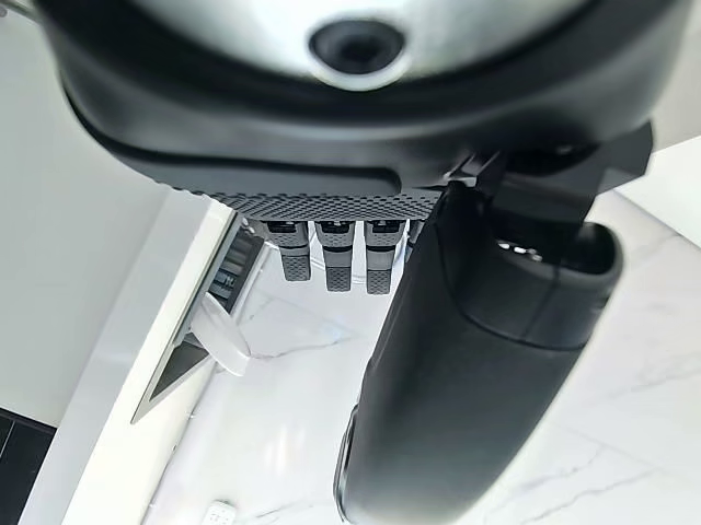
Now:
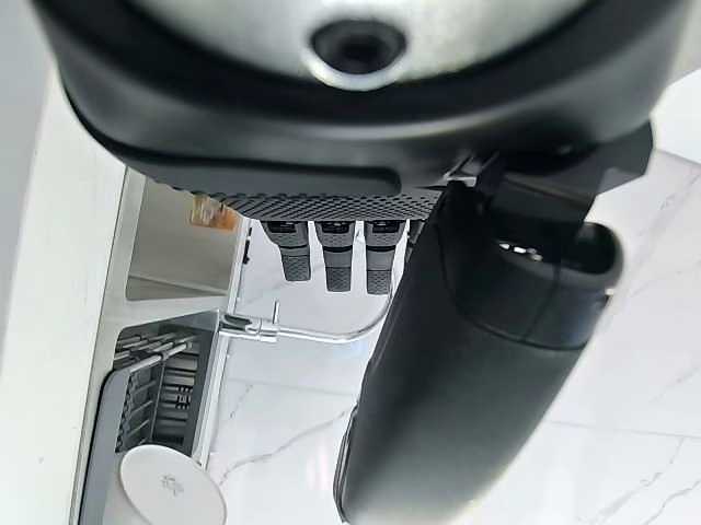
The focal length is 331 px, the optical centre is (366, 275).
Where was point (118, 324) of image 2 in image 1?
hidden
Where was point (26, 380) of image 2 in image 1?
hidden
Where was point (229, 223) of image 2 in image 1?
hidden
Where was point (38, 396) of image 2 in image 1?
hidden
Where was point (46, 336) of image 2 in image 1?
hidden
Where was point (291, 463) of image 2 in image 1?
[277, 369]
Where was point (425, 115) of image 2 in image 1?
on the gripper
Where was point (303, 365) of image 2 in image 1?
[309, 292]
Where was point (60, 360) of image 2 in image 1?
hidden
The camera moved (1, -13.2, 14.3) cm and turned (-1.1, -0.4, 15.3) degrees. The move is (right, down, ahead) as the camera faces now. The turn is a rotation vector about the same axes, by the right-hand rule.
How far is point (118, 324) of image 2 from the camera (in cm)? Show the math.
In image 1: hidden, so can't triangulate
Depth by eye ≈ 25.4 cm
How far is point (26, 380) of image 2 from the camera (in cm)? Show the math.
In image 1: hidden, so can't triangulate
Depth by eye ≈ 16.8 cm
